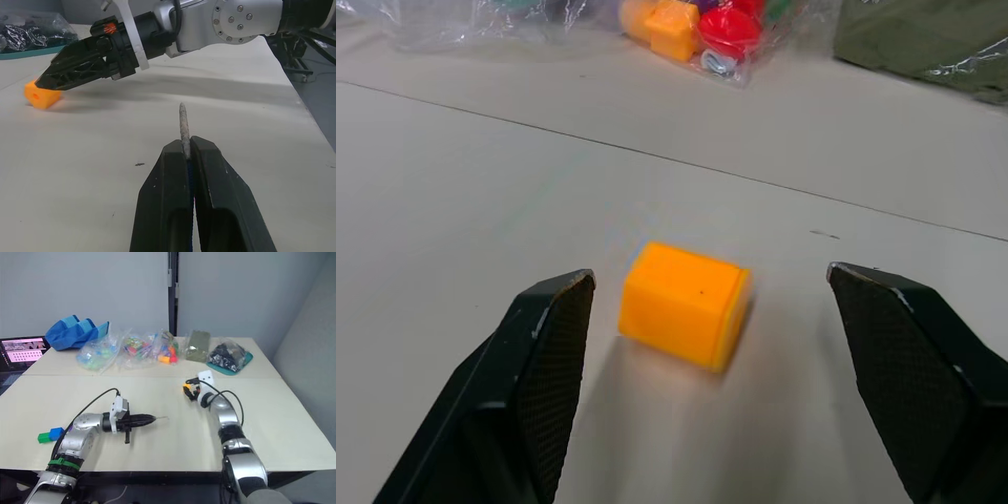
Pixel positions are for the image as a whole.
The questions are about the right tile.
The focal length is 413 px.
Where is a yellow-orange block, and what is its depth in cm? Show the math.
Position in the image: (686, 304)
Endpoints: (668, 354), (700, 254)
Apparent size = sqrt((700 - 668)^2 + (354 - 254)^2) = 105 px
Actual size: about 2.8 cm
Distance = focal length * actual size / apparent size = 413 * 2.8 / 105 = 11.0 cm
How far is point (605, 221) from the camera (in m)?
0.163
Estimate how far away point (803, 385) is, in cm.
11.3
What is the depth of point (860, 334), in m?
0.091
